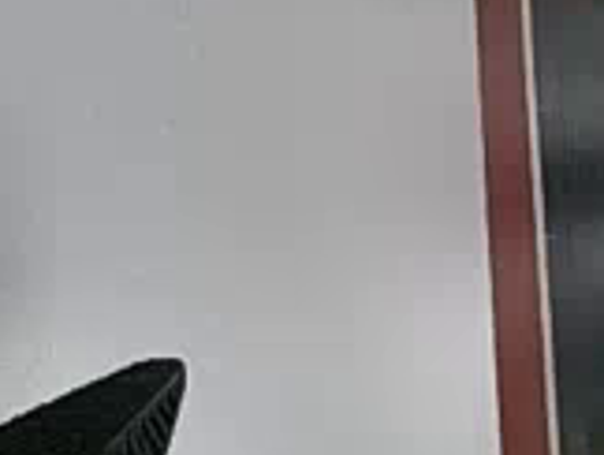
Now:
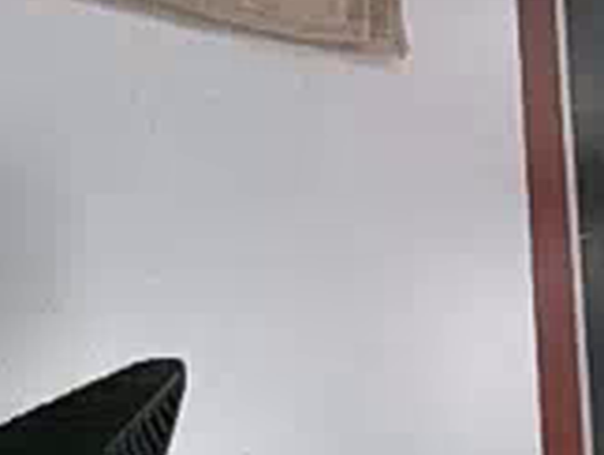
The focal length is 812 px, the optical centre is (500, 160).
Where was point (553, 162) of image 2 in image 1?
[520, 163]
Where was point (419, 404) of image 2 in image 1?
[382, 402]
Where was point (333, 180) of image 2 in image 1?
[297, 183]
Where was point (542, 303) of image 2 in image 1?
[509, 304]
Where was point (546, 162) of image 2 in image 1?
[512, 163]
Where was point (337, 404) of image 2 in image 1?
[300, 403]
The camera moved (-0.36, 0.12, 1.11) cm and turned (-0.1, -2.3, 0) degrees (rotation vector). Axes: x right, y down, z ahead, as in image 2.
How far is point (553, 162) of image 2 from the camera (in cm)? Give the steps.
Match in image 1: (520, 163)
Lens distortion: small
Without the rotation = (520, 163) rotated by (0.1, 2.3, 0) degrees = (553, 162)
Parallax in x = 553 - 553 = 0 px, too small to triangulate
Estimated depth: about 299.8 cm
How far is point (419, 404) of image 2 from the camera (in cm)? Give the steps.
Match in image 1: (382, 402)
Lens distortion: small
Without the rotation = (382, 402) rotated by (0.1, 2.3, 0) degrees = (415, 399)
Parallax in y = 399 - 404 = -5 px, too small to triangulate
Estimated depth: about 43.3 cm
